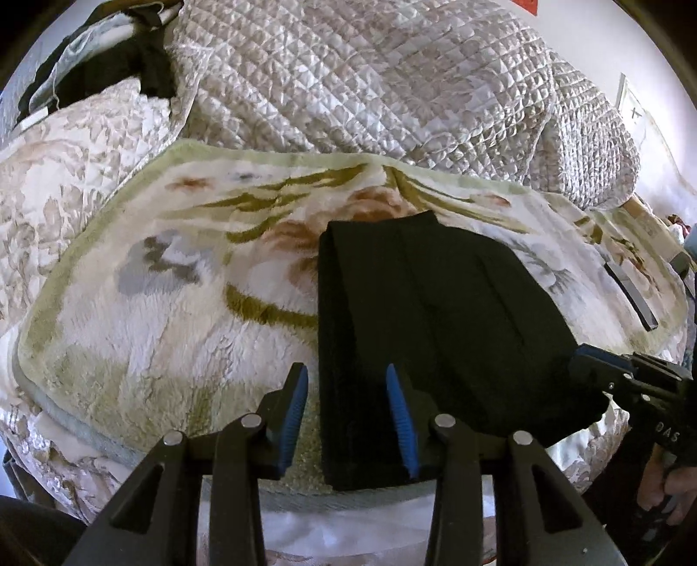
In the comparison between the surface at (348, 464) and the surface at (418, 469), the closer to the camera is the surface at (418, 469).
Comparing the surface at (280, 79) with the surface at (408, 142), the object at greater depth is the surface at (408, 142).
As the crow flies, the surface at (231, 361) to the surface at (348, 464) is 8.7 cm.
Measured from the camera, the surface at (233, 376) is 13.8 cm away.
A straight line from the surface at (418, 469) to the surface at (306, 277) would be 16.8 cm long.
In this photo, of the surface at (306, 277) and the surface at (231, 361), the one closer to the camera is the surface at (231, 361).
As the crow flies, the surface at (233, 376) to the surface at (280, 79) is 50.4 cm.
